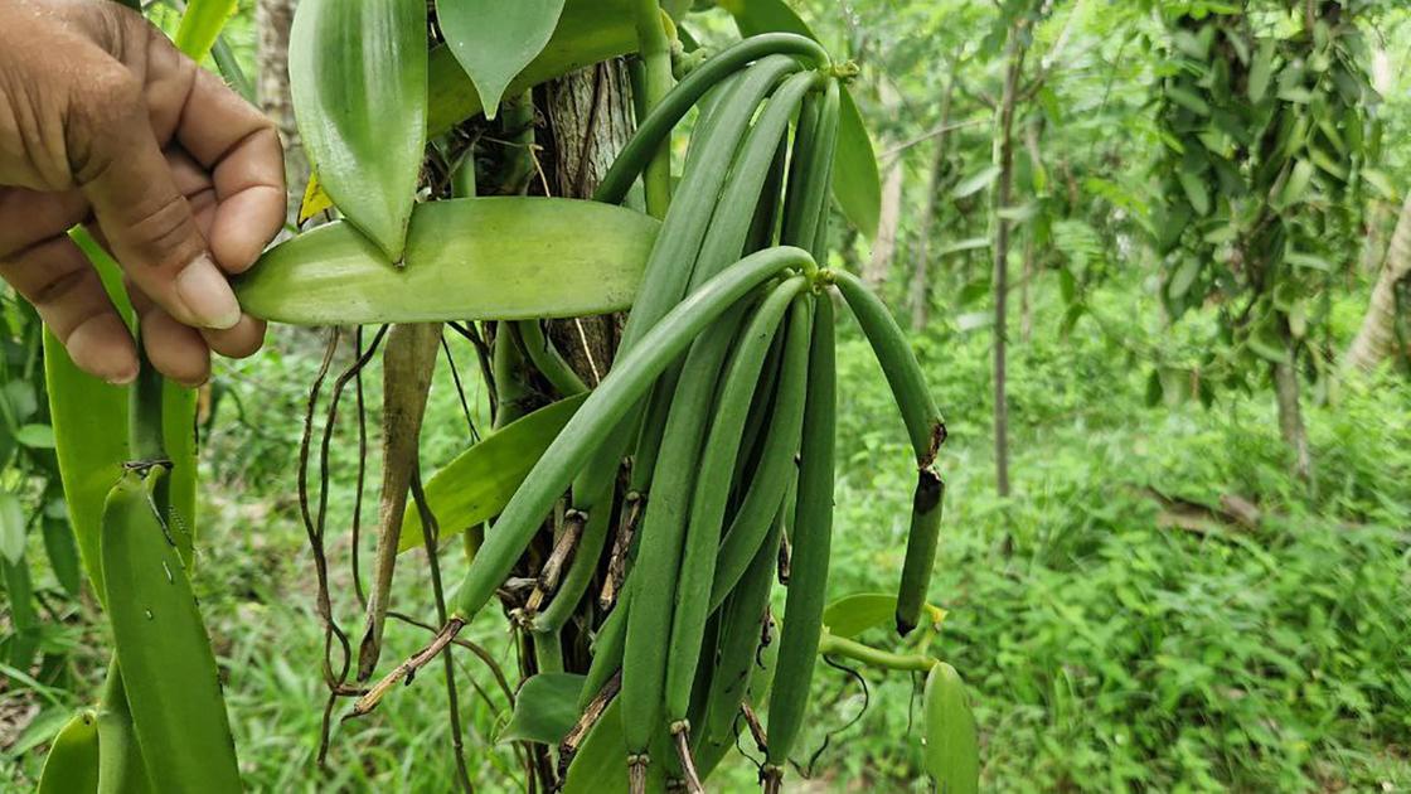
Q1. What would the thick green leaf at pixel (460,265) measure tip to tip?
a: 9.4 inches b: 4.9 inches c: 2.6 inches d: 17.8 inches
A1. b: 4.9 inches

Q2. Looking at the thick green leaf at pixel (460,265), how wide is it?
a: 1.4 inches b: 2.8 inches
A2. a: 1.4 inches

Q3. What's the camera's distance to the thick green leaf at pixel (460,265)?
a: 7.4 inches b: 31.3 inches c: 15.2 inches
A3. c: 15.2 inches

